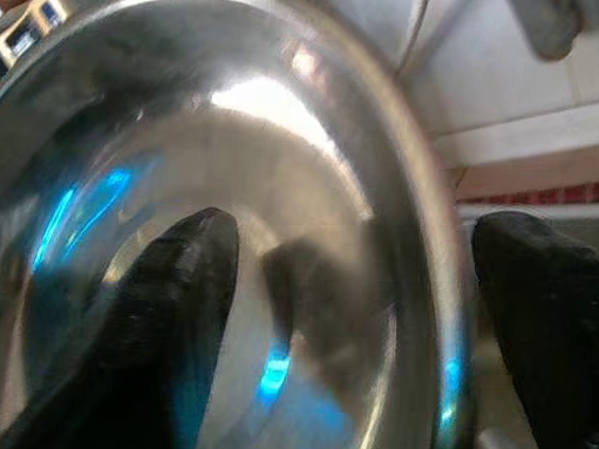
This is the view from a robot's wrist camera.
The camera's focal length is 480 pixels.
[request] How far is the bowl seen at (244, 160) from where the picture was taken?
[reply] 13.8 centimeters.
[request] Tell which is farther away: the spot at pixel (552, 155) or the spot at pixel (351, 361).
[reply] The spot at pixel (552, 155).
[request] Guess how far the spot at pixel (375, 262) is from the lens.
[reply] 10.6 centimeters.
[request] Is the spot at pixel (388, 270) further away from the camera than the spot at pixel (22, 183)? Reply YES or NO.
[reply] NO.
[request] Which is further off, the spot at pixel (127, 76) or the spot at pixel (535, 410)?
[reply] The spot at pixel (127, 76).
